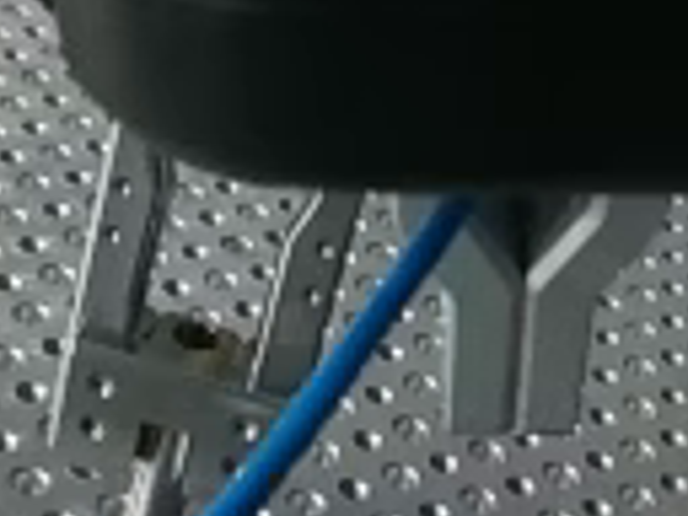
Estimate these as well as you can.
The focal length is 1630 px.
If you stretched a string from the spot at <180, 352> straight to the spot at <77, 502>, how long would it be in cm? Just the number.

16.1

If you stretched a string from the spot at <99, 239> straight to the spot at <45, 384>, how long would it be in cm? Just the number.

19.7

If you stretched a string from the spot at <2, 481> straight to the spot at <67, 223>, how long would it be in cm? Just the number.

10.9

